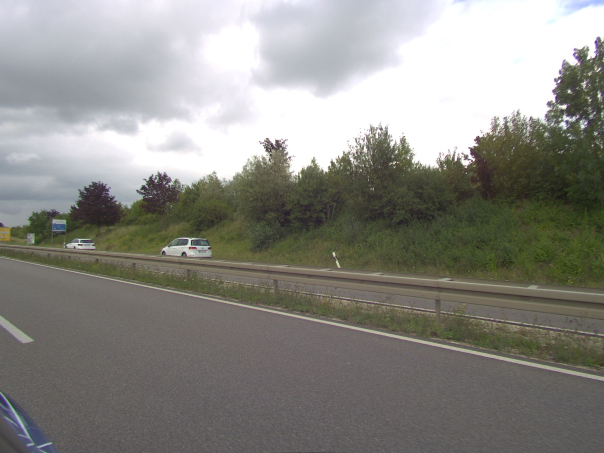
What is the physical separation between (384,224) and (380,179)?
3000mm

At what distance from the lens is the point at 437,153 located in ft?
119

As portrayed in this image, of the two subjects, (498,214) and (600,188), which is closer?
(600,188)

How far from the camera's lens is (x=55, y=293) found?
9905 mm

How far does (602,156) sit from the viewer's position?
16.6 meters

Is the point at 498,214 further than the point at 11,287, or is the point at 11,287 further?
the point at 498,214

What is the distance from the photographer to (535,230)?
1875 cm

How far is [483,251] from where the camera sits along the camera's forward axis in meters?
18.9

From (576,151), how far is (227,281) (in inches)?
664

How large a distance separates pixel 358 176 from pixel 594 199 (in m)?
14.6

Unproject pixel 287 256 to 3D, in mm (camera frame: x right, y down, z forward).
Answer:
(-1025, 2127, 27814)

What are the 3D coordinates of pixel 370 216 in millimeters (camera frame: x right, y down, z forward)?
(4824, -682, 26547)

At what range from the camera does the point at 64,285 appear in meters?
11.4

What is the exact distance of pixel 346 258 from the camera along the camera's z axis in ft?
79.9

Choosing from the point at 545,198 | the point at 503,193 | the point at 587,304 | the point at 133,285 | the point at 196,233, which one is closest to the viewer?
the point at 587,304

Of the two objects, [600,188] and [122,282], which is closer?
[122,282]

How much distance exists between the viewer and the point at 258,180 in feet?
105

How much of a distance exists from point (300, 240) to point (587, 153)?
731 inches

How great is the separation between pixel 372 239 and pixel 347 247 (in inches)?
73.1

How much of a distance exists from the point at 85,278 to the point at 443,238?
58.0ft

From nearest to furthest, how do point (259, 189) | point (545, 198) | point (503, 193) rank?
1. point (545, 198)
2. point (503, 193)
3. point (259, 189)

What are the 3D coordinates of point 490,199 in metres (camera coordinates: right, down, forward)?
(12.05, -1.67, 23.73)

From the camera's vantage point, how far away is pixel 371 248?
2403 centimetres
